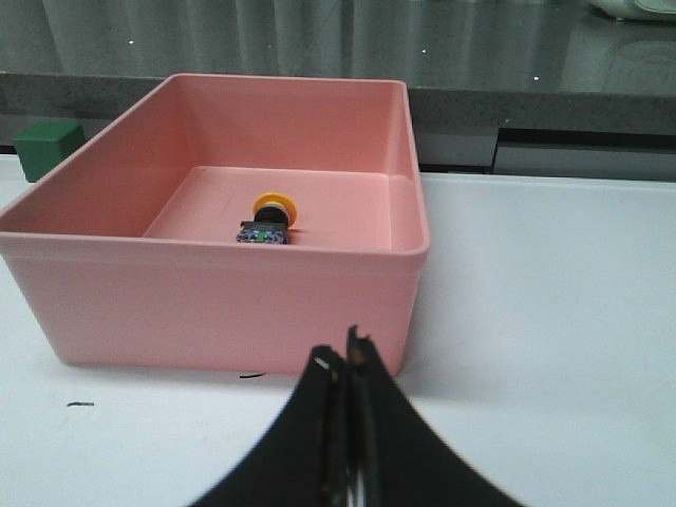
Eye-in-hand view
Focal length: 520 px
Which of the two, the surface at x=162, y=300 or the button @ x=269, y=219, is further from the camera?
button @ x=269, y=219

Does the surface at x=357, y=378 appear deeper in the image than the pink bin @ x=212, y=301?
no

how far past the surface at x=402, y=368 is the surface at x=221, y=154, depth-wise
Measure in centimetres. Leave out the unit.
23.9

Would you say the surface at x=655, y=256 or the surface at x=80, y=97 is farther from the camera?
surface at x=80, y=97

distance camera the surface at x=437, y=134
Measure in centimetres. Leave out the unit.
57.2

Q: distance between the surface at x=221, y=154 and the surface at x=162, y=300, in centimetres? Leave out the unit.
30.9

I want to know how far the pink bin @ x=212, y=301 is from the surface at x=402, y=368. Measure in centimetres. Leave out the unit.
12.9

